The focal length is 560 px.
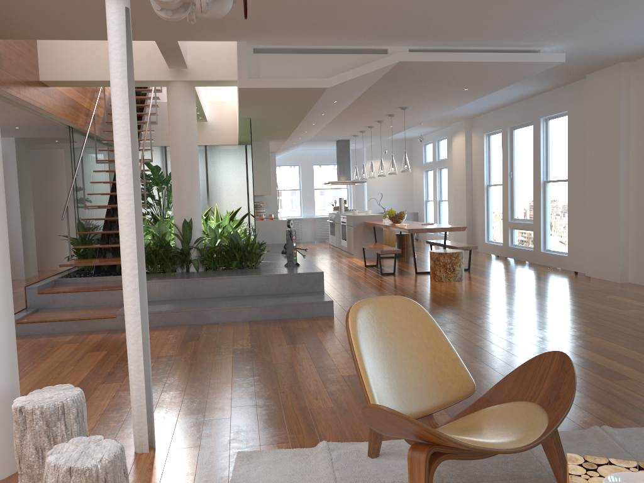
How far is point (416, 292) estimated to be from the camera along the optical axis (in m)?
6.76

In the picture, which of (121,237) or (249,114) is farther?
(249,114)

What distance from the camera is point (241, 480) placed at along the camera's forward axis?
2.33 m

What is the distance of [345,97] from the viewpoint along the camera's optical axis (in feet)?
23.0

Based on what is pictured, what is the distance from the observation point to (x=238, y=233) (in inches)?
265

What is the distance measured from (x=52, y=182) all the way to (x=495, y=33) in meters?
8.51

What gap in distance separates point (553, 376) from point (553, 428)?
0.98ft

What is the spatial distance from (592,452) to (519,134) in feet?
26.3

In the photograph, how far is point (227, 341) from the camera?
4.71 meters

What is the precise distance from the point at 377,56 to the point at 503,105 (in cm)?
488

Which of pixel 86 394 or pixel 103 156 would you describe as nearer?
pixel 86 394

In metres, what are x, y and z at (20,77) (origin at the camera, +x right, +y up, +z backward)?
(-3.03, 1.65, -5.60)

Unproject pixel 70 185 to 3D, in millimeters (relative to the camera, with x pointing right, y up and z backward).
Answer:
(-4665, 1043, -10331)

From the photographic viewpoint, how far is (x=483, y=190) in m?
11.0

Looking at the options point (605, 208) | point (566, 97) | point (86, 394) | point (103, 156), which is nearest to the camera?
point (86, 394)

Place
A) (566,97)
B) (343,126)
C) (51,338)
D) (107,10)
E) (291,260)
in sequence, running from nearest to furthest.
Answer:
1. (107,10)
2. (51,338)
3. (291,260)
4. (566,97)
5. (343,126)

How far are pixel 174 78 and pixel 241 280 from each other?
2.45 meters

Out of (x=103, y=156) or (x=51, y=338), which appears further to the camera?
(x=103, y=156)

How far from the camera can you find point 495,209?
1069 centimetres

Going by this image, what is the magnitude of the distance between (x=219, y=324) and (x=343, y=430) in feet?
9.06

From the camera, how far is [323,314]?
18.3 feet

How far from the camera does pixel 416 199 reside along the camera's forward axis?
49.7ft

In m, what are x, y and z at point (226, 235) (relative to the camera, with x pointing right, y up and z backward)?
(-1.30, 0.08, -7.54)
